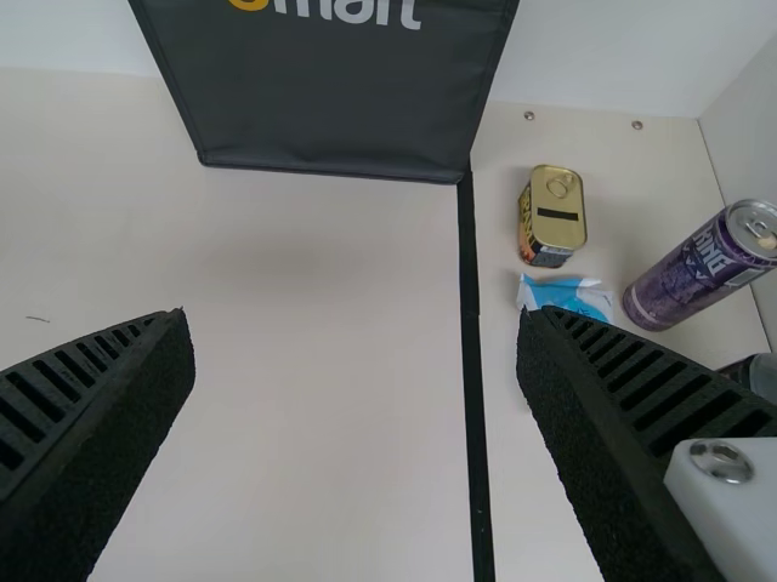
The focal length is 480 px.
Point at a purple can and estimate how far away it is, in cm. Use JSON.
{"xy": [732, 249], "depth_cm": 35.4}
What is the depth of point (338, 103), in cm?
44.5
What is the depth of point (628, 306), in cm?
48.1
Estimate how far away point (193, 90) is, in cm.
43.9
